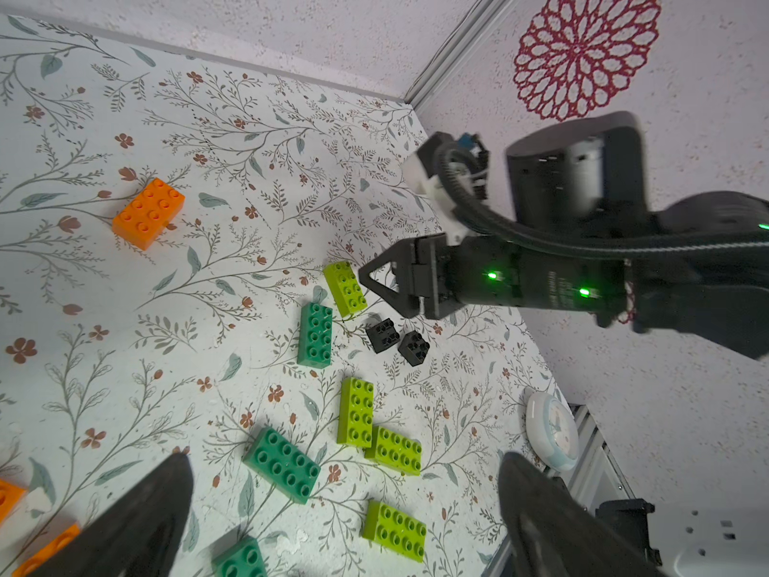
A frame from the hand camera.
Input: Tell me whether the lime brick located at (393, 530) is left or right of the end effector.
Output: My answer: right.
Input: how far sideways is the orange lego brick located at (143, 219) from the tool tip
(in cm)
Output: About 19.2 cm left.
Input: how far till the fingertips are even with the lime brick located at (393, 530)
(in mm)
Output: It's 120 mm.
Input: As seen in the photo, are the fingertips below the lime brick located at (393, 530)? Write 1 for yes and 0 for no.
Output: 0.
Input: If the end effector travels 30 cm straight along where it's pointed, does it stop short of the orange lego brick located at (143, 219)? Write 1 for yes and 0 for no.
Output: 0
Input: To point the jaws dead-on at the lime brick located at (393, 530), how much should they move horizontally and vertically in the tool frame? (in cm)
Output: Go 4.3 cm right and 25.8 cm down.
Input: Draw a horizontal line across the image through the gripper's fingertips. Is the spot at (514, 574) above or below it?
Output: The spot at (514, 574) appears below the gripper's fingertips in the image.
